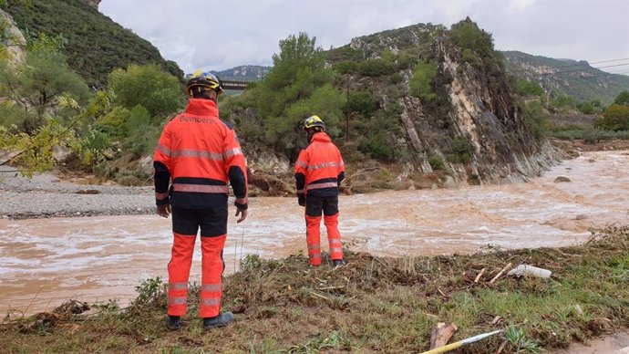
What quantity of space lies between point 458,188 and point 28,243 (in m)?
20.3

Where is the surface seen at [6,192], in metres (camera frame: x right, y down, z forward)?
(-11.59, 0.57, 16.06)

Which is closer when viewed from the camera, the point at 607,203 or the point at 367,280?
the point at 367,280

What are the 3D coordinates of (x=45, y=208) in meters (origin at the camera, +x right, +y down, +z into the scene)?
(-8.17, 0.95, 12.93)

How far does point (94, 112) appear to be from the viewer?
10.6ft

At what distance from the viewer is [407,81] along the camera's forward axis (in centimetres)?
3297

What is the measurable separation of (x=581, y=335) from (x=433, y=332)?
3.79 feet

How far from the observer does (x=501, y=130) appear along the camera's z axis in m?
30.2

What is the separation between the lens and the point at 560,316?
345 centimetres

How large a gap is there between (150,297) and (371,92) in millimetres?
28762

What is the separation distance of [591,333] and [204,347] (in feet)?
9.62

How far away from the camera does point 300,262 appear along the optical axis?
19.6 feet

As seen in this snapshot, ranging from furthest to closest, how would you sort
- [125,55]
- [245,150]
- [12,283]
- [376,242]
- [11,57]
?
[125,55], [245,150], [376,242], [12,283], [11,57]

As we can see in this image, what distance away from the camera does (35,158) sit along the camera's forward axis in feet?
10.0

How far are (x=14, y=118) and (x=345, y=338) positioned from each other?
22.4 meters

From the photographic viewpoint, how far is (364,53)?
64.9m

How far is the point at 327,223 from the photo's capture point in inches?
235

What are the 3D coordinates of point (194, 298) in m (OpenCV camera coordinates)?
(-1.21, 1.22, 4.29)

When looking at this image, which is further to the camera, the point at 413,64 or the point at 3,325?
the point at 413,64

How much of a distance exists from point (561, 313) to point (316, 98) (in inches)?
809

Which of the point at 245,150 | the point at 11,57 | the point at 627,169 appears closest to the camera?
the point at 11,57

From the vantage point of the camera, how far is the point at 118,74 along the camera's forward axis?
370 centimetres

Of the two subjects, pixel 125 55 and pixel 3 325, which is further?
pixel 125 55
